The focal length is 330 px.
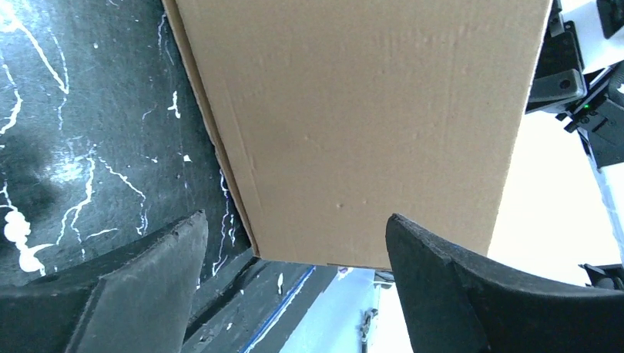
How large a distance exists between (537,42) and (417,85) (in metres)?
0.053

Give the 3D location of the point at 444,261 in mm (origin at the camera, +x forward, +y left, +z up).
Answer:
(90, -36, -23)

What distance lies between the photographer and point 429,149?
196 mm

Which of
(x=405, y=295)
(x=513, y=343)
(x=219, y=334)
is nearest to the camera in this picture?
(x=513, y=343)

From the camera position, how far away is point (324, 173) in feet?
0.737

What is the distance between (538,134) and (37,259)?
2.553ft

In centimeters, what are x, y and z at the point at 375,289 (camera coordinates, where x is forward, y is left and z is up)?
(89.3, -17.0, -30.2)

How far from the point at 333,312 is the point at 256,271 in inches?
11.50

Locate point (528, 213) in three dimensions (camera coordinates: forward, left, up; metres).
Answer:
(0.712, -0.456, -0.079)

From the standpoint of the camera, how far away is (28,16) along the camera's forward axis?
0.126m

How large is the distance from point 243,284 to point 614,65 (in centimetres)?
41.4

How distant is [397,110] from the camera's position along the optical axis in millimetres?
186

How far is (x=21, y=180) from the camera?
0.428 ft

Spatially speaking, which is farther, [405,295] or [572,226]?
[572,226]

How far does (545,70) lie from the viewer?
30.3cm

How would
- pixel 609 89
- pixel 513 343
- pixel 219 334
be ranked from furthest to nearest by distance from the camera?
pixel 609 89
pixel 219 334
pixel 513 343

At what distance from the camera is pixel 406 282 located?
121 mm

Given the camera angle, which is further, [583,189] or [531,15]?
[583,189]

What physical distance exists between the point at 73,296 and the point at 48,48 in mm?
124

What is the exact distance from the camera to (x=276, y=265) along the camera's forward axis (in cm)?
35.7

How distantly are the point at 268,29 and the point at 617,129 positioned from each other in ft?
1.239

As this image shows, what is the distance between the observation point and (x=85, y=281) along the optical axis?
6.8 cm

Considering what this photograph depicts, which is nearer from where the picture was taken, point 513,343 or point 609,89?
point 513,343
